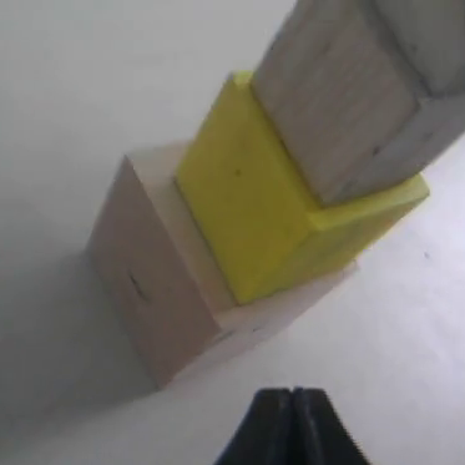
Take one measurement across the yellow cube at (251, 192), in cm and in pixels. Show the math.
Physical size ~ 7.6 cm
Endpoints: (186, 153), (356, 255)
Size in pixels = sqrt((356 - 186)**2 + (255 - 153)**2) = 198 px
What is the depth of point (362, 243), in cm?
23.1
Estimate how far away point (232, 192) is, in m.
0.218
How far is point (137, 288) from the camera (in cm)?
27.4
